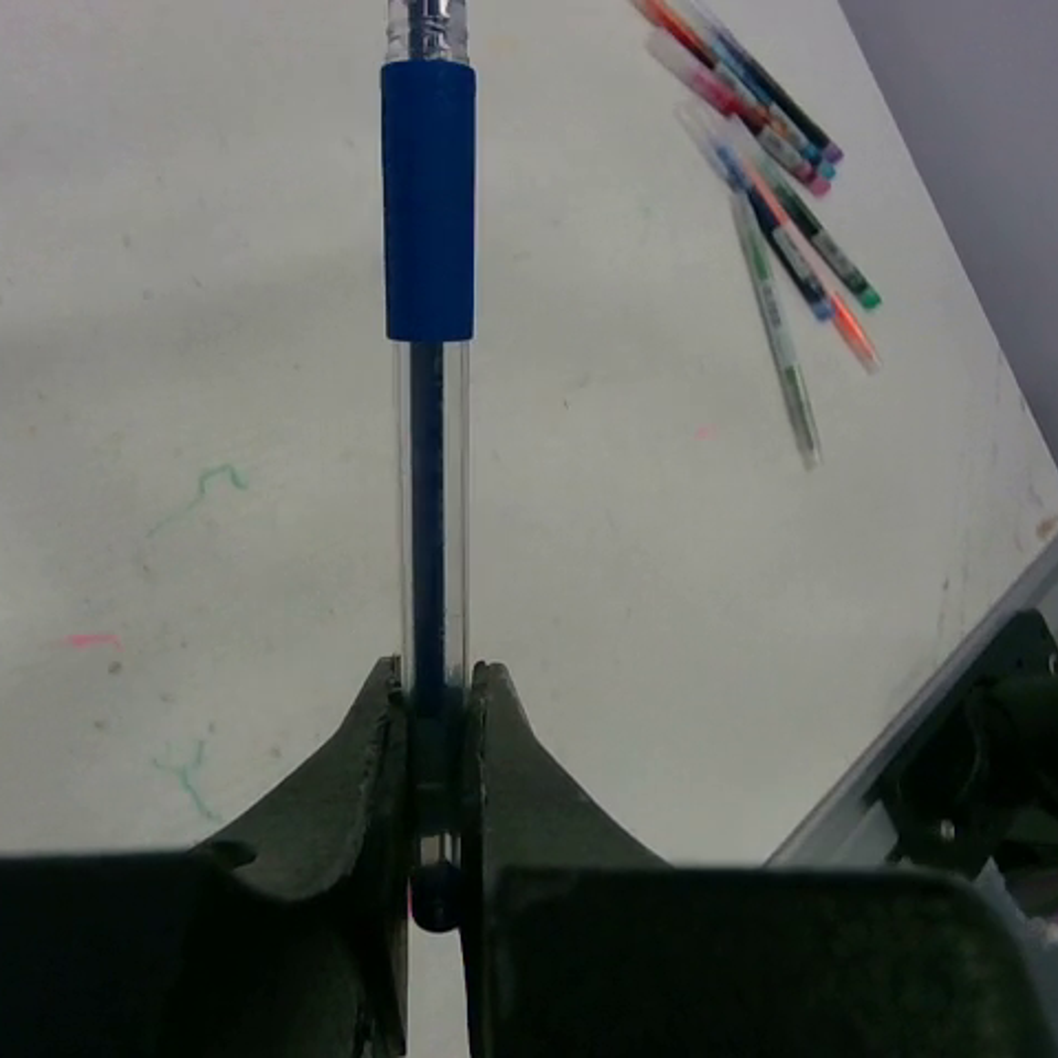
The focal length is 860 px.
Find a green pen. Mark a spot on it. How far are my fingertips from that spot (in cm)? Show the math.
Where the fingertips would meet: at (462, 678), depth ≈ 14.8 cm
Green pen: at (752, 243), depth ≈ 45.7 cm
Forward = object depth − fingertip depth = 45.7 − 14.8 = 30.9 cm
Right of the fingertips ≈ 13.8 cm
Down from the fingertips ≈ -18.1 cm
Straight-line distance = √(forward² + right² + down²) = √(30.9² + 13.8² + (-18.1)²) = 38.4 cm
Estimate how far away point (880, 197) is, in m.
0.561
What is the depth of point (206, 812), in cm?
24.2
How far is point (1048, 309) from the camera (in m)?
0.623
